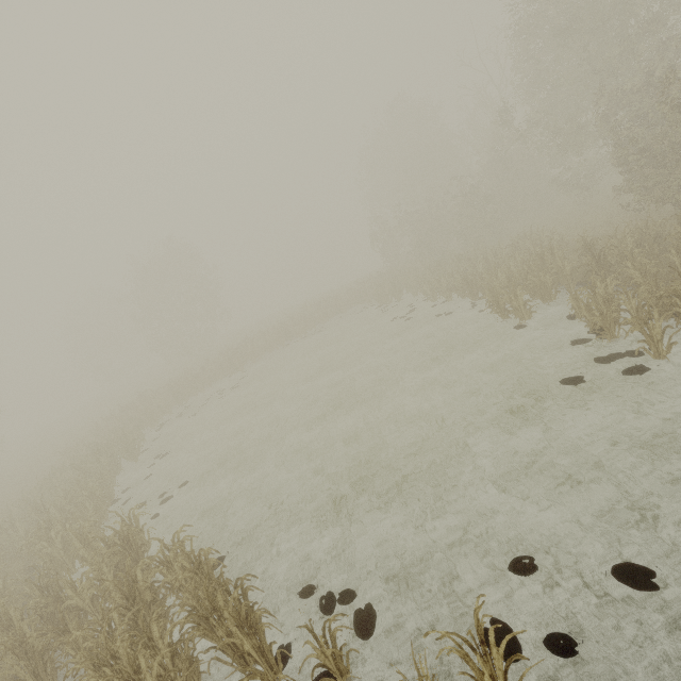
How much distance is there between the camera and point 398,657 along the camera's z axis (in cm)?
520

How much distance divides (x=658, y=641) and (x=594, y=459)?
3.27m

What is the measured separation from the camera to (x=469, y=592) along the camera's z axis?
5648 millimetres

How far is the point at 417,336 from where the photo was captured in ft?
57.8

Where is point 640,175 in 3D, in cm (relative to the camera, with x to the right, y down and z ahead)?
(1329, -734, 1511)

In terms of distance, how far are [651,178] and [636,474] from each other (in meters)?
13.6

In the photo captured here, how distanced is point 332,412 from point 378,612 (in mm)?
8439

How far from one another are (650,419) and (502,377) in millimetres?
4123

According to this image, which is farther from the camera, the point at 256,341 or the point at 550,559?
the point at 256,341

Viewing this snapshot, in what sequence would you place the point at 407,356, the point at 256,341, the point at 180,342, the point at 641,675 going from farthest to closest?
1. the point at 180,342
2. the point at 256,341
3. the point at 407,356
4. the point at 641,675

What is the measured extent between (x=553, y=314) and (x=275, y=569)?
12455 mm

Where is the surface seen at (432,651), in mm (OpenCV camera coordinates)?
(1372, 4638, 5074)

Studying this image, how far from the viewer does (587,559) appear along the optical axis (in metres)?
5.36

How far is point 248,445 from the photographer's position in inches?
579

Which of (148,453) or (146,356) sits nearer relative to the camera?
(148,453)

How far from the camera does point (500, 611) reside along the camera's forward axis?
5211 millimetres

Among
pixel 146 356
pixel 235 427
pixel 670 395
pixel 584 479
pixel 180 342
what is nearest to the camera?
pixel 584 479

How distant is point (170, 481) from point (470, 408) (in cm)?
1273

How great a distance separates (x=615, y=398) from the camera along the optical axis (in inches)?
320

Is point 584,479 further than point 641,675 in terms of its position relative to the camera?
Yes

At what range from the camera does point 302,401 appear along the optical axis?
16.5m

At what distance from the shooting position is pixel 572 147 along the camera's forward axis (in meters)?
20.2
